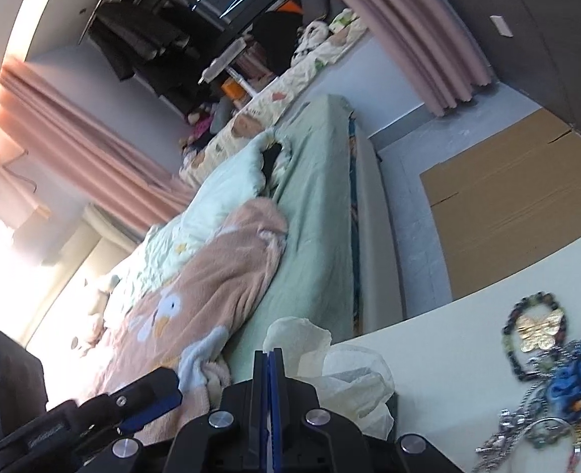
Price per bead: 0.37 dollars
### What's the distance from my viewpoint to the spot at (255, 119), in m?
1.71 m.

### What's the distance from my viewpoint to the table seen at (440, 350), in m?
0.23 m.

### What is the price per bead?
0.37 dollars

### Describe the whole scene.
The camera looks at a tilted bedroom, with a bed covered in pale green and pinkish bedding and pink curtains behind it. A black gripper is at the bottom of the view, next to some whitish crumpled material and a pale surface with beaded jewellery at the right. A flat piece of brown cardboard lies on the grey floor.

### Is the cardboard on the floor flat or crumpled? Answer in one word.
Flat

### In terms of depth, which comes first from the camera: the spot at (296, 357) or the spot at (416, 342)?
The spot at (296, 357).

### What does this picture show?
A tilted view of a bedroom with a black gripper in front, holding or touching some thin whitish crumpled material beside a pale tabletop with jewellery on it.

